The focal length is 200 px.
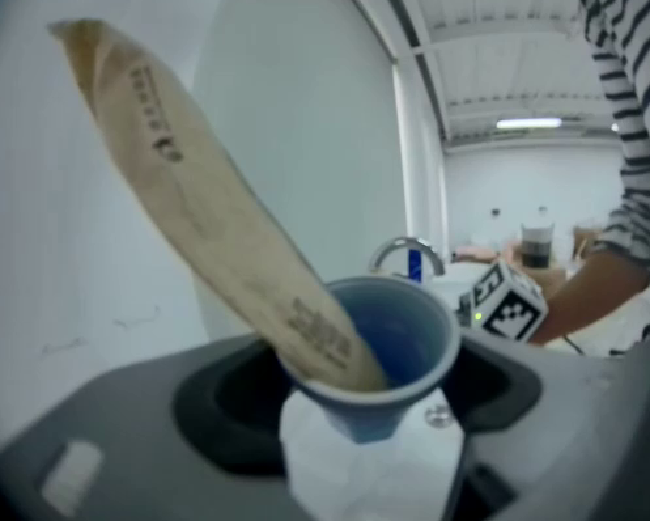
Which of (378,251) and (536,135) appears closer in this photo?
(378,251)

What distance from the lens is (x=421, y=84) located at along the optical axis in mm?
1419

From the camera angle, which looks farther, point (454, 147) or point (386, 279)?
point (454, 147)

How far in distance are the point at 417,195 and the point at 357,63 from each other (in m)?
1.015

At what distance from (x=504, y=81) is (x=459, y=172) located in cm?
214.0

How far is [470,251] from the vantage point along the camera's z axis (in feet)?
6.431

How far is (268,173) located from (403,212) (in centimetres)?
115.5

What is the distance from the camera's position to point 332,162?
0.615 m

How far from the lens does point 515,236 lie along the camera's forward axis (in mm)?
2844

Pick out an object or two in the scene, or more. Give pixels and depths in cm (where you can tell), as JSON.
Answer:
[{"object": "sleeve", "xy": [192, 200]}, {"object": "blue cup", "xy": [394, 350], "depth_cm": 12.3}]

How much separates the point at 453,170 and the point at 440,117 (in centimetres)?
136.9

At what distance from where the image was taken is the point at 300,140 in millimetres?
491

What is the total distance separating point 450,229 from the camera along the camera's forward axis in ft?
11.914

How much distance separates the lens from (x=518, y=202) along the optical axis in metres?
2.659

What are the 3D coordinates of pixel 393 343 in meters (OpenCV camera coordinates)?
(0.043, 0.057, 0.123)

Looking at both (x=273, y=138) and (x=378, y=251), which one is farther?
(x=273, y=138)

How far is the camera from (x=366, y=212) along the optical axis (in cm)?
82.5

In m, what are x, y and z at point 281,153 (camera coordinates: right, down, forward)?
(-0.115, -0.259, 0.447)
